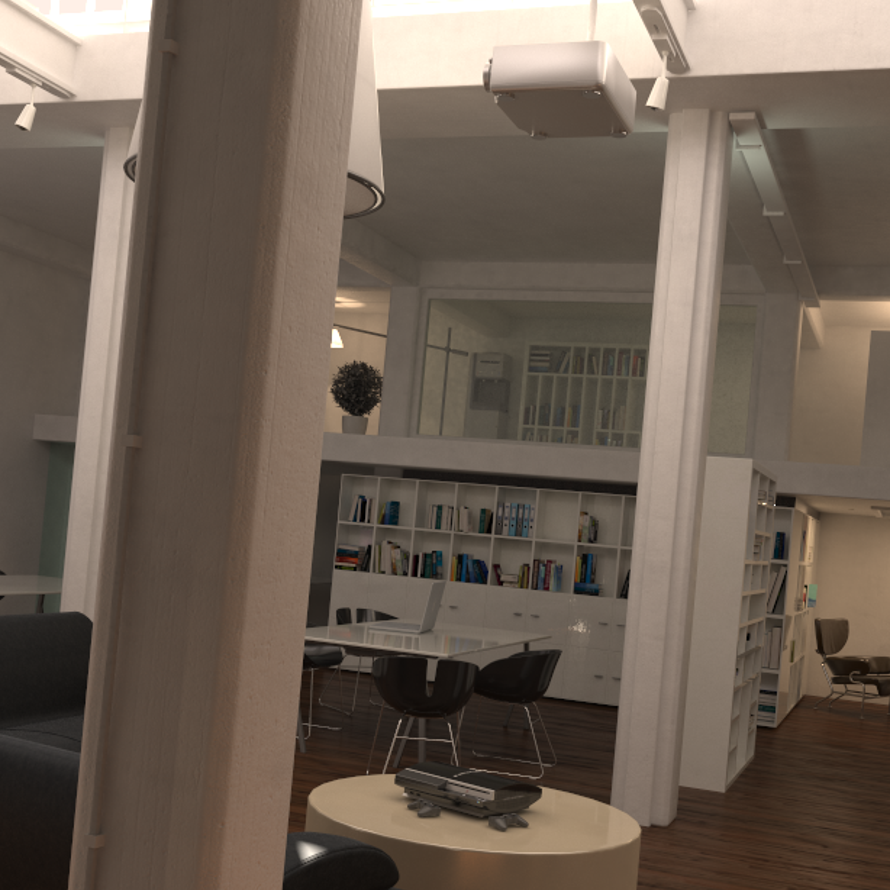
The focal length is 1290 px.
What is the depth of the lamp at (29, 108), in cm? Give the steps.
Opposite edges: (35, 87), (17, 127)
Actual span ≈ 32.8 cm
Span in the image = √((35 − 17)² + (127 − 87)²) = 44 px
Distance = focal length × actual span ÷ span in the image = 1290 × 32.8 ÷ 44 = 961.6 cm
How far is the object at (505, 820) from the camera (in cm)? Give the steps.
Opposite edges: (489, 825), (526, 820)
Actual span ≈ 17.4 cm
Span in the image = √((526 − 489)² + (825 − 820)²) = 37 px
Distance = focal length × actual span ÷ span in the image = 1290 × 17.4 ÷ 37 = 606.6 cm
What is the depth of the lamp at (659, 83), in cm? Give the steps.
Opposite edges: (665, 55), (658, 111)
Actual span ≈ 34.6 cm
Span in the image = √((665 − 658)² + (111 − 55)²) = 56 px
Distance = focal length × actual span ÷ span in the image = 1290 × 34.6 ÷ 56 = 797.0 cm
